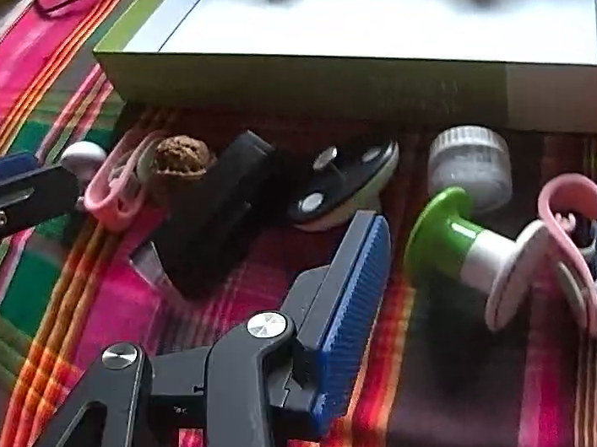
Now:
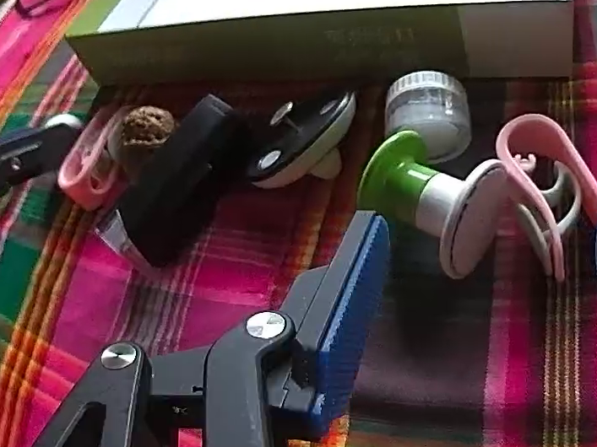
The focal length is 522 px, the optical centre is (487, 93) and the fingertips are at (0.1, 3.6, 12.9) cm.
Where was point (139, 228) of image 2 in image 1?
[177, 264]
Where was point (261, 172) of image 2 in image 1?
[304, 215]
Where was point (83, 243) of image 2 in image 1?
[108, 265]
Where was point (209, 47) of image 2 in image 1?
[244, 78]
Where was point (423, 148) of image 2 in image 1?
[468, 204]
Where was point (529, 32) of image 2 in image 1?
[572, 93]
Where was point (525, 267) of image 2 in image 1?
[557, 318]
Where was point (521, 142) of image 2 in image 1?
[561, 202]
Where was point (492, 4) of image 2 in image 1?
[539, 65]
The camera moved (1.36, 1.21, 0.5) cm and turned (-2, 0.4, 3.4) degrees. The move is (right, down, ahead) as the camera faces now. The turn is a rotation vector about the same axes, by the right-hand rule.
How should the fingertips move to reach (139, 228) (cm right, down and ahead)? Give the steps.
In image 1: (177, 264)
Lens distortion: too large to triangulate
Estimated depth ≈ 13.5 cm
Right of the camera ≈ -11.1 cm
Down from the camera ≈ 4.3 cm
From the fingertips = (right, down, depth) - fingertips = (-11.1, 4.3, 13.5) - (0.1, 3.6, 12.9) = (-11.2, 0.7, 0.6) cm
Between the fingers? no
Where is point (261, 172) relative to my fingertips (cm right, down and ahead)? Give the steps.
In image 1: (304, 215)
Lens distortion: too large to triangulate
Estimated depth ≈ 15.3 cm
Right of the camera ≈ -7.2 cm
Down from the camera ≈ 2.5 cm
From the fingertips = (right, down, depth) - fingertips = (-7.2, 2.5, 15.3) - (0.1, 3.6, 12.9) = (-7.3, -1.1, 2.4) cm
Between the fingers? no
